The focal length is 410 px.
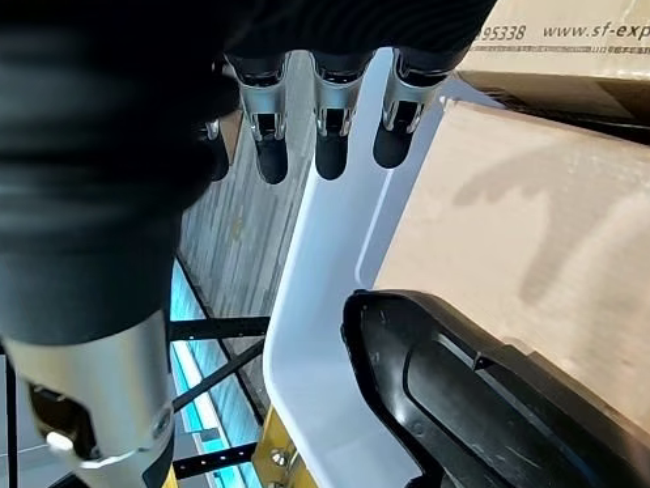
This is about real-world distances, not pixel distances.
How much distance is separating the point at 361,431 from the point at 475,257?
0.194m

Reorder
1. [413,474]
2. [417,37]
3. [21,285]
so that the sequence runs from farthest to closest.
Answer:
[413,474]
[417,37]
[21,285]

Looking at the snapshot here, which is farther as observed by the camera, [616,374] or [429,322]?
[429,322]

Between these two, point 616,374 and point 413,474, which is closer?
point 616,374

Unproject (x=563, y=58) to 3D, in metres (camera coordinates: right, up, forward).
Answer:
(0.122, 0.096, 0.217)

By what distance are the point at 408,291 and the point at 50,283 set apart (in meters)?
0.285

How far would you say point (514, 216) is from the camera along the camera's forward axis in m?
0.266

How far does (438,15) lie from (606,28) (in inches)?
6.96

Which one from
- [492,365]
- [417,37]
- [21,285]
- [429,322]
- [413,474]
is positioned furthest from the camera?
[413,474]

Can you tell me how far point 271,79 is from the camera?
13.4 centimetres

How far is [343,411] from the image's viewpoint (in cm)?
38.5

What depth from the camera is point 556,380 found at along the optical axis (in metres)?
0.241

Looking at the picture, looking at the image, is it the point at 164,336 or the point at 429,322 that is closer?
the point at 164,336

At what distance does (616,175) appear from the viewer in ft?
0.737

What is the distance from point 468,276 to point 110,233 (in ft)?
0.888

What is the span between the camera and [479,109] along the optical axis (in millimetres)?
286

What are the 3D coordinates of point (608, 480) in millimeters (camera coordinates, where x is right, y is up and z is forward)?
(142, -119, 209)

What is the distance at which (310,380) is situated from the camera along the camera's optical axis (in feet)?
1.329

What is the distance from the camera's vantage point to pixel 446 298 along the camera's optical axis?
30.5cm

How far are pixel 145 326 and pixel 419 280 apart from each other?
0.922 ft

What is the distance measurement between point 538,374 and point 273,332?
24.2cm

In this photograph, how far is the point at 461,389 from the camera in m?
0.277

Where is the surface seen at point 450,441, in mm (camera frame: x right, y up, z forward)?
(86, -136, 286)
